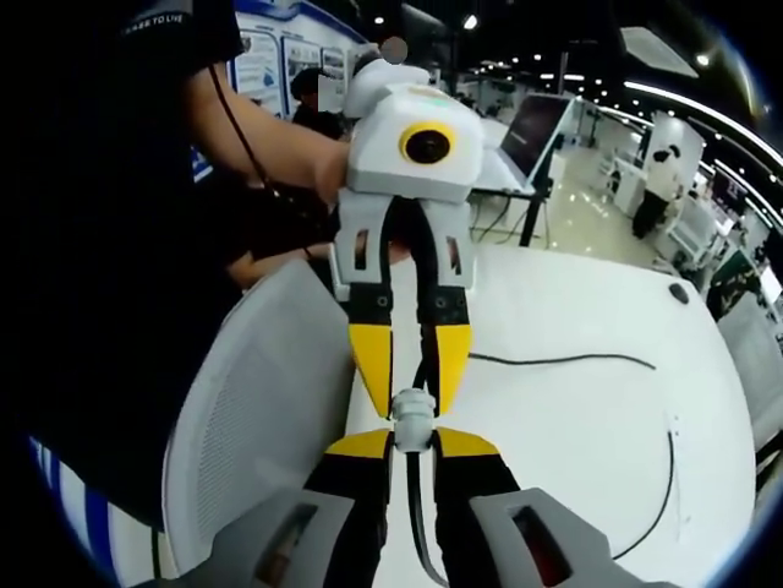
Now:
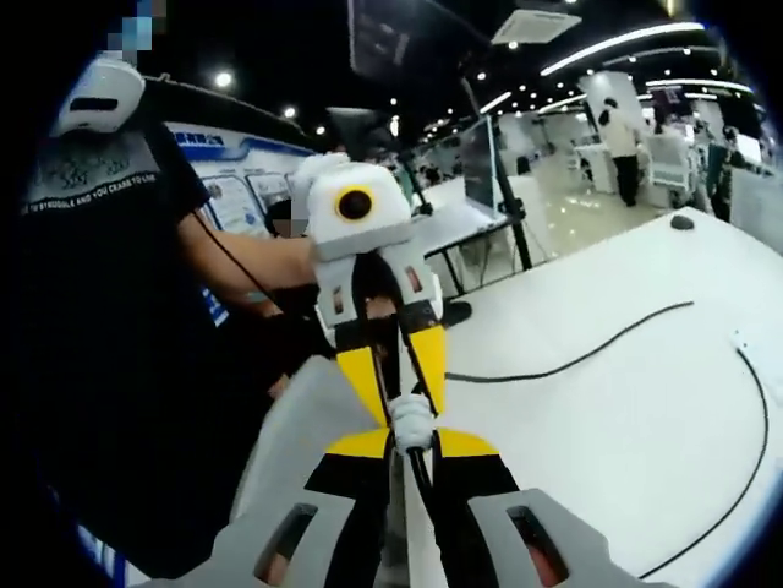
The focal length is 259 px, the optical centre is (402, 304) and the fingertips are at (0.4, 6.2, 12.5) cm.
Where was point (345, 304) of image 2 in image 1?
[370, 259]
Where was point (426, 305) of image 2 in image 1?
[461, 294]
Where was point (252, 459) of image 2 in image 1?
[210, 356]
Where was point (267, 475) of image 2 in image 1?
[222, 380]
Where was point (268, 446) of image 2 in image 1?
[229, 345]
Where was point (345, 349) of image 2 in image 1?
[361, 322]
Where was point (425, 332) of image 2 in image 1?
[453, 327]
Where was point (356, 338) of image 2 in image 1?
[374, 307]
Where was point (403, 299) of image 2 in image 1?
[438, 277]
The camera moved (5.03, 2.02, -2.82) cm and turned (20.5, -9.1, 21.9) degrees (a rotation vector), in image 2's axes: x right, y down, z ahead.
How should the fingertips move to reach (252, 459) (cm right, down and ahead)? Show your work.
Match in image 1: (210, 356)
Lens distortion: too large to triangulate
Estimated depth ≈ 20.9 cm
Right of the camera ≈ -16.3 cm
Down from the camera ≈ 16.9 cm
Offset = (right, down, depth) - fingertips = (-16.3, 16.9, 20.9) - (0.4, 6.2, 12.5) = (-16.7, 10.7, 8.4) cm
Between the fingers? no
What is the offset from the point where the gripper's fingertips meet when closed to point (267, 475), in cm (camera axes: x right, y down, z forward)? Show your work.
Match in image 1: (222, 380)
Lens distortion: too large to triangulate
Estimated depth ≈ 20.7 cm
Right of the camera ≈ -14.7 cm
Down from the camera ≈ 18.6 cm
Offset = (right, down, depth) - fingertips = (-14.7, 18.6, 20.7) - (0.4, 6.2, 12.5) = (-15.1, 12.4, 8.2) cm
Between the fingers? no
